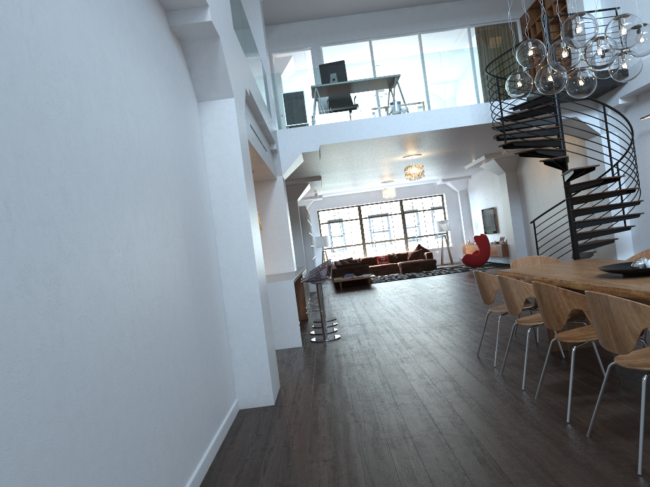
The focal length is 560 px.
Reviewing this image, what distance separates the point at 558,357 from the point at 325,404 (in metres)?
2.12

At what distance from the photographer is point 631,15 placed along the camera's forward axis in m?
3.78

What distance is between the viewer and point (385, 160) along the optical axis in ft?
42.3

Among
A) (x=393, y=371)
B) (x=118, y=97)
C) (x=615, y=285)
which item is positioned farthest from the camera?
(x=393, y=371)

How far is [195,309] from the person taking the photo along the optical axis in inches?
143

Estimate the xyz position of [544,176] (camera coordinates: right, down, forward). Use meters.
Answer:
(5.16, -1.57, 13.20)

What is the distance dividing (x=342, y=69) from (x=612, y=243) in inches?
222

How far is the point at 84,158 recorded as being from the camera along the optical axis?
2179mm

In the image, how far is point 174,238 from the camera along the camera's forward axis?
3.35 meters

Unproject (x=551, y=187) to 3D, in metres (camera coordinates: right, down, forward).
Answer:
(5.19, -1.29, 12.92)

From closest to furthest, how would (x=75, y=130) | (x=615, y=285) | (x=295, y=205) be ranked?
1. (x=75, y=130)
2. (x=615, y=285)
3. (x=295, y=205)

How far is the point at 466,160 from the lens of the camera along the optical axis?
14832 mm

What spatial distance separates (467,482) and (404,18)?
38.8 feet

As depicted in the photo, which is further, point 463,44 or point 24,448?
point 463,44

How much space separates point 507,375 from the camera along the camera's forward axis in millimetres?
4592

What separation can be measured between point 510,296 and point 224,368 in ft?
7.37

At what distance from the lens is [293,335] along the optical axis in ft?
23.5

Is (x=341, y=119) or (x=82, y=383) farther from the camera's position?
(x=341, y=119)

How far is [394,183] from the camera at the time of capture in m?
18.8

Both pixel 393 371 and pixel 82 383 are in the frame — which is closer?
pixel 82 383

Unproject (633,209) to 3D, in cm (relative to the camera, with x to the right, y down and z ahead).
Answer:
(529, -58, 966)

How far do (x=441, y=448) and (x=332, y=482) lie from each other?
2.25 feet

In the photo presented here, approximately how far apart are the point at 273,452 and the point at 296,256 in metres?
11.5
